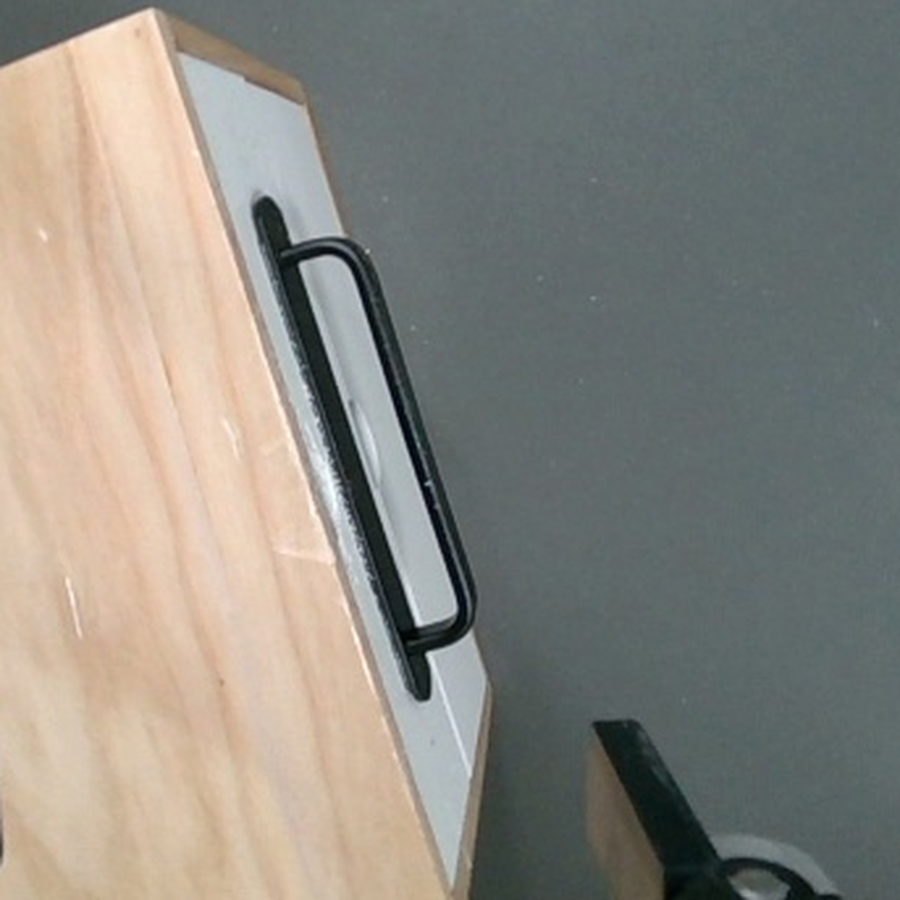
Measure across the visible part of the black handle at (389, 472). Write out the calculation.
Real span ~ 16.6 cm
Endpoints: (312, 239), (447, 644)
Apparent span = sqrt((447 - 312)**2 + (644 - 239)**2) = 427 px
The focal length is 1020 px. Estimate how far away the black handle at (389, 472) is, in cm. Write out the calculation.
Distance from the camera = focal length * real span / apparent span = 1020 * 16.6 / 427 = 39.7 cm
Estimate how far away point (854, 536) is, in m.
0.524
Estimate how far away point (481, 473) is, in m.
0.553
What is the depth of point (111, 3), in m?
0.542
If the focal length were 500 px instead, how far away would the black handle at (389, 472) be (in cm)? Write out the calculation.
Distance from the camera = focal length * real span / apparent span = 500 * 16.6 / 427 = 19.4 cm
